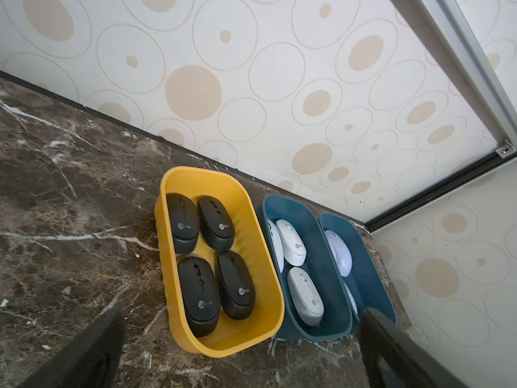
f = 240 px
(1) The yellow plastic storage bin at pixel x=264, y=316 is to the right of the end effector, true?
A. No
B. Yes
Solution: B
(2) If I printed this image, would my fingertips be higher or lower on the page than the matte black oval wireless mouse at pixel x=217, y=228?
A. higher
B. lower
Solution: B
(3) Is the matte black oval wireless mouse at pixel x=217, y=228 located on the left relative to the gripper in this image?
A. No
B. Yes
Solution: B
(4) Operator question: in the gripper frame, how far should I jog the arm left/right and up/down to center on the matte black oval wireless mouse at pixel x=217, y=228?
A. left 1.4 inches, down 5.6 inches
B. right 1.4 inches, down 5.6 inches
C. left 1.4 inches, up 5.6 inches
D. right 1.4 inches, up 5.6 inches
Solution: A
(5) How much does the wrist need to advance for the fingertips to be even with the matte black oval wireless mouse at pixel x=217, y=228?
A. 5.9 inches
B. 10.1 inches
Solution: B
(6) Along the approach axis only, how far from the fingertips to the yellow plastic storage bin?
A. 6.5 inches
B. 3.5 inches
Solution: A
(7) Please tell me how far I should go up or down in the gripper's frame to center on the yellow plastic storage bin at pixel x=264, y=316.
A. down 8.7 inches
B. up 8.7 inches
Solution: A
